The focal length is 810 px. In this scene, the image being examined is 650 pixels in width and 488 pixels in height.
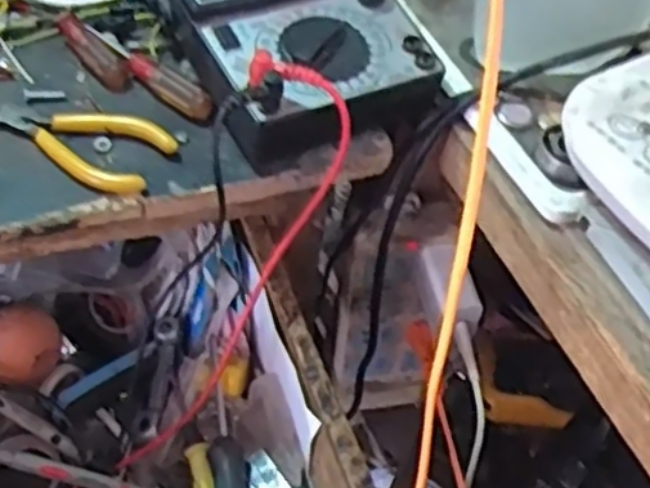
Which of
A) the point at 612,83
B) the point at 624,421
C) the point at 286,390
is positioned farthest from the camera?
the point at 286,390

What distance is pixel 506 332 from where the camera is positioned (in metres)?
0.766

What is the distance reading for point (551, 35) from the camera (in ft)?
1.373

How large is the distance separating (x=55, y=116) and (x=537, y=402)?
47.0cm

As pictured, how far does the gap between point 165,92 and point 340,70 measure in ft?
0.314

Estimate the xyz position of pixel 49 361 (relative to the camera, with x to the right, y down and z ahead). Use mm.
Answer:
(-170, 72, 487)

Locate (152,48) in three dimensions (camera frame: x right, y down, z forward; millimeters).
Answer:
(-98, -110, 454)

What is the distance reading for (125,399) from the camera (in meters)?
0.525

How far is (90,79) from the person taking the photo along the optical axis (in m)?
0.441

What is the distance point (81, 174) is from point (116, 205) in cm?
3.0

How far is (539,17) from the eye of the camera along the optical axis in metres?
0.415

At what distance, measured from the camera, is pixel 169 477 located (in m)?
0.494

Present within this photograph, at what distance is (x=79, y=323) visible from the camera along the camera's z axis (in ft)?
1.717

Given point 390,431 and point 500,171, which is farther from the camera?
point 390,431

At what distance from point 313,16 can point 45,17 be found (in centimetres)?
15.6

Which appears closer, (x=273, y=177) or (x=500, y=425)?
(x=273, y=177)

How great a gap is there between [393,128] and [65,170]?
185 millimetres

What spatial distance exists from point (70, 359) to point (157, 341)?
0.191 feet

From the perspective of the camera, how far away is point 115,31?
0.460 meters

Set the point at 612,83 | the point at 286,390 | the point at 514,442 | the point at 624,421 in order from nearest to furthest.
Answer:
the point at 624,421
the point at 612,83
the point at 286,390
the point at 514,442

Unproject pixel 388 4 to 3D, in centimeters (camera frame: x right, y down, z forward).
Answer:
(3.2, -12.7, 44.0)

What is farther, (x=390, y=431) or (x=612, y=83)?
(x=390, y=431)

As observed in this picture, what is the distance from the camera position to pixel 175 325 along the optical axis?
54.1cm
